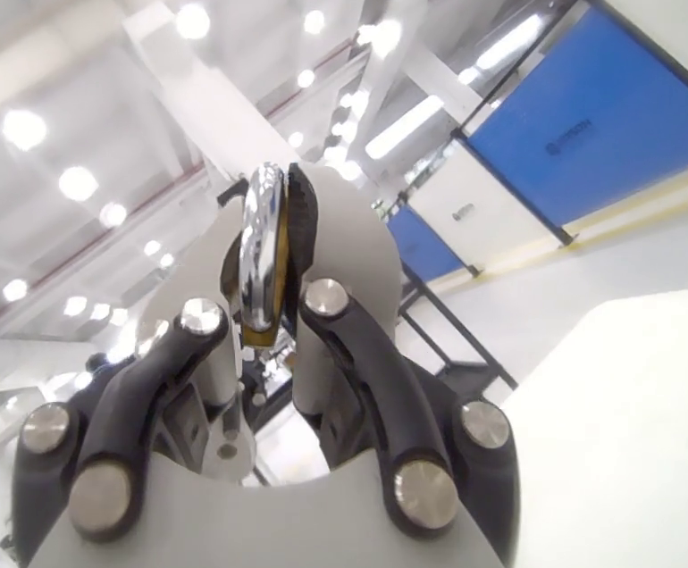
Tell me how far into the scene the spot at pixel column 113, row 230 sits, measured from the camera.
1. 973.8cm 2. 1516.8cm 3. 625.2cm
3
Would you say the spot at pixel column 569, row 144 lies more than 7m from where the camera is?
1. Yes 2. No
2
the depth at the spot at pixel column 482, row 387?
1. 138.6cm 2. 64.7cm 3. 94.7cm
1
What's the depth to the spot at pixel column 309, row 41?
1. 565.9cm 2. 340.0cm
1
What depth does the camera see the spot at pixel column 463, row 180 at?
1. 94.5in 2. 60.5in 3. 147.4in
3
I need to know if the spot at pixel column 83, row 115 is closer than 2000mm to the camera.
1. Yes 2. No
2
